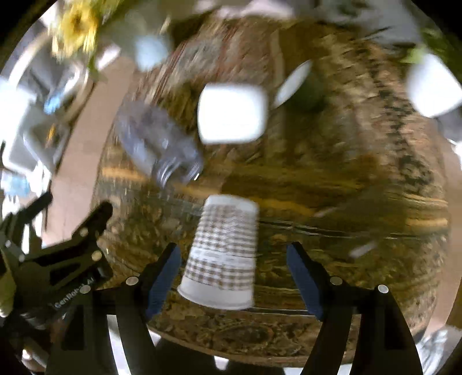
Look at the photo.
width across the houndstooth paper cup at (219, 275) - 5.8 cm
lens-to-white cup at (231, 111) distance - 16.8 cm
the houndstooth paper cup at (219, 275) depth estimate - 13.3 cm
